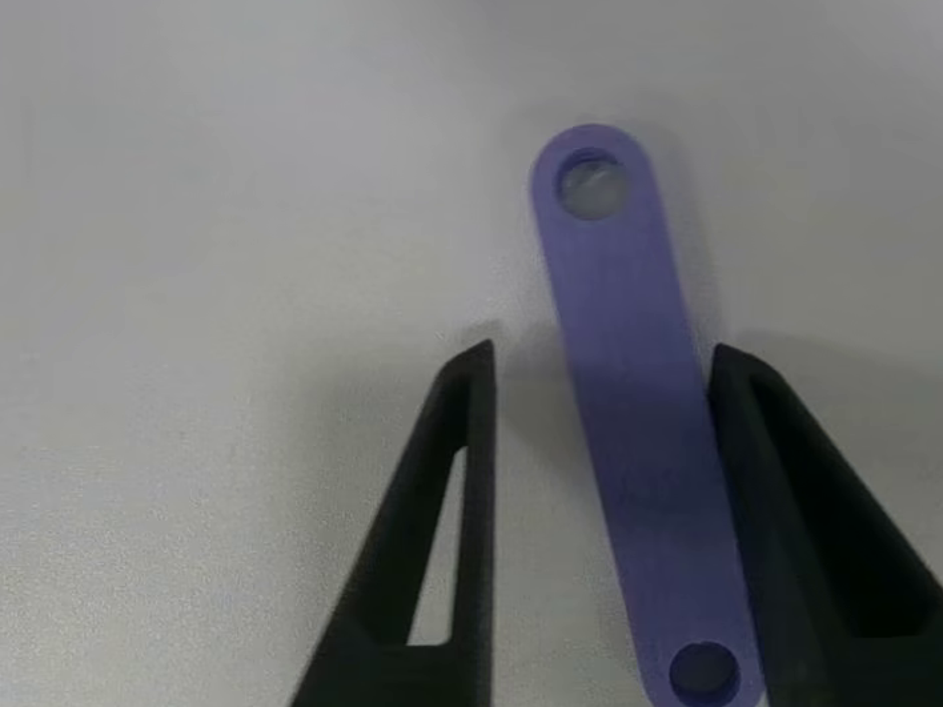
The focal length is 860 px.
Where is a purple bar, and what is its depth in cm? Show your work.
Location: (637, 376)
Opposite edges: (587, 442), (709, 413)
Apparent size = √((709 - 587)² + (442 - 413)²) = 125 px
Physical size ≈ 1.7 cm
Depth = focal length × physical size / apparent size = 860 × 1.7 / 125 = 11.7 cm
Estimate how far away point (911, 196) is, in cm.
12.6
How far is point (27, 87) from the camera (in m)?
0.137
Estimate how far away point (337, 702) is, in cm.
7.3
